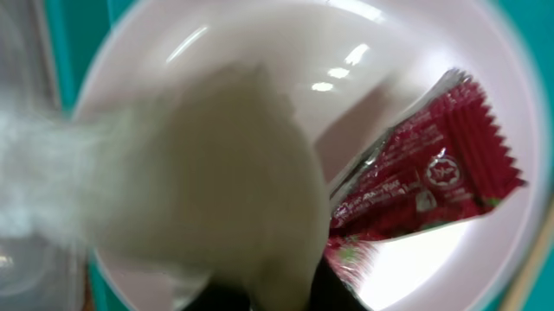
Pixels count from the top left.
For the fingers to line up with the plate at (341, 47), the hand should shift 0.027 m to the right.
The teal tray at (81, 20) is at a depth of 0.113 m.
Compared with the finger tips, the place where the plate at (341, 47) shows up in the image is higher.
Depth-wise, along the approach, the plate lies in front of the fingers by 0.054 m.
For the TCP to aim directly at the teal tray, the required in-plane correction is 0.079 m to the left and 0.072 m up.
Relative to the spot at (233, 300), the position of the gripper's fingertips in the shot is higher.
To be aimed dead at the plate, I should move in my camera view up.
